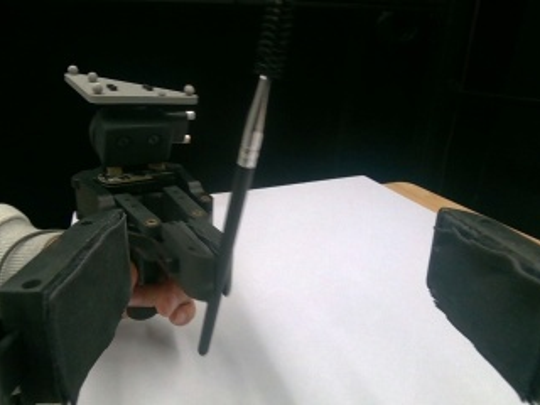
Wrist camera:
(1) which one closer to camera, the surface at (233,107) or the brush at (235,220)? Not visible? Then just say missing.
Solution: The brush at (235,220).
(2) From the camera's point of view, is the surface at (41,235) more than 6 inches away?
Solution: Yep.
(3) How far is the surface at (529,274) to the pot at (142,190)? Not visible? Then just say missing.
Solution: missing
(4) What is the Euclidean distance between the surface at (181,238) and the surface at (355,255)?
Solution: 12.0 inches.
